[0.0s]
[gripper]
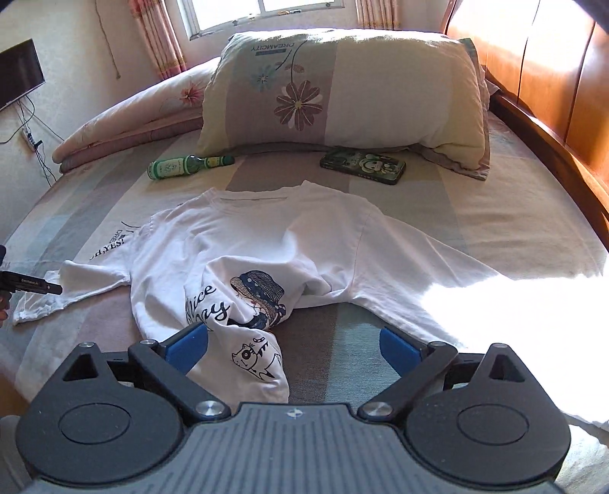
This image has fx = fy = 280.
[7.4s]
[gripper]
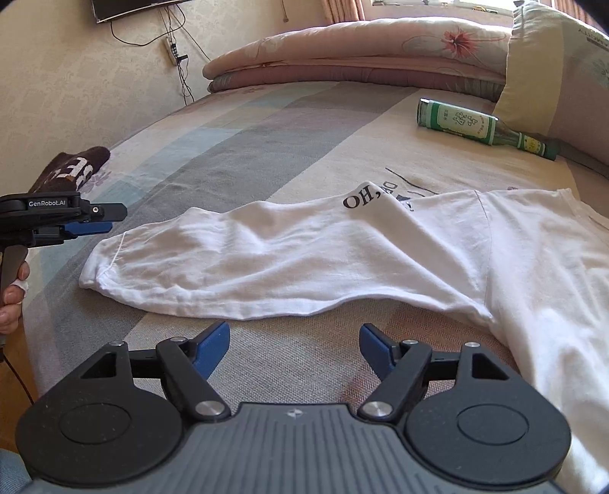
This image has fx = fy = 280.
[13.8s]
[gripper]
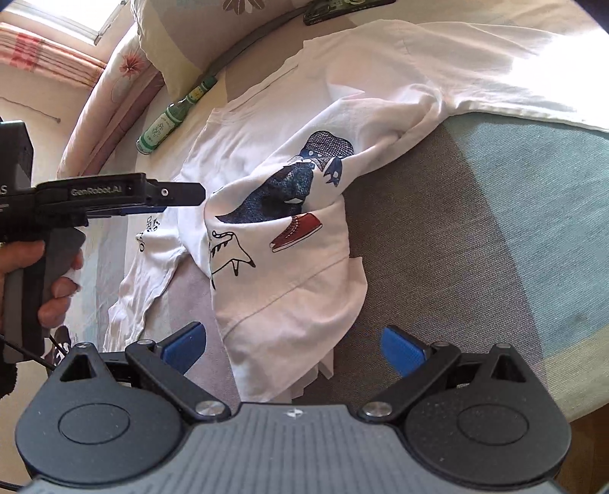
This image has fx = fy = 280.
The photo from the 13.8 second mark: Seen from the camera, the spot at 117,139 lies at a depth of 81.2 cm.
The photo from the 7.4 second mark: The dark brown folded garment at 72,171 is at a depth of 54.0 cm.
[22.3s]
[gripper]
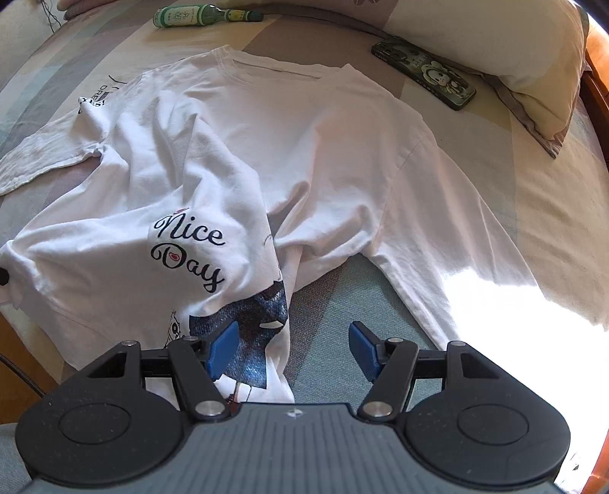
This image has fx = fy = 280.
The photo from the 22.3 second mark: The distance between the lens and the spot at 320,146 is 27.5 cm.
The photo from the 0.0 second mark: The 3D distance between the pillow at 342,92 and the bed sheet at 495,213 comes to 35.8 cm.
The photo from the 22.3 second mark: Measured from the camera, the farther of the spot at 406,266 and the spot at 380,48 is the spot at 380,48.
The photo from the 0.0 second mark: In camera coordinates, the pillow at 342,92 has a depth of 47.5 cm.
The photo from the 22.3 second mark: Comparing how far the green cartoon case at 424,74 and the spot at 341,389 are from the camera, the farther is the green cartoon case at 424,74.
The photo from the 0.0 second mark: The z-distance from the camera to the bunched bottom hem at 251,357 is 24.1 cm.
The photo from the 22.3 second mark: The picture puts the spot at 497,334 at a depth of 21.1 cm.
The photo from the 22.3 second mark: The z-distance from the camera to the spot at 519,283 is 22.3 cm.
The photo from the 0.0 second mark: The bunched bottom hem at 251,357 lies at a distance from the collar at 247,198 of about 33.3 cm.
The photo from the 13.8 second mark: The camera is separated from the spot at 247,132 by 35.6 cm.
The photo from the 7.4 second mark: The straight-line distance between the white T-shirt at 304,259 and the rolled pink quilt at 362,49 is 69.8 cm.
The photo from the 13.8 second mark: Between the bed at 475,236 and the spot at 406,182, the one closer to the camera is the bed at 475,236.
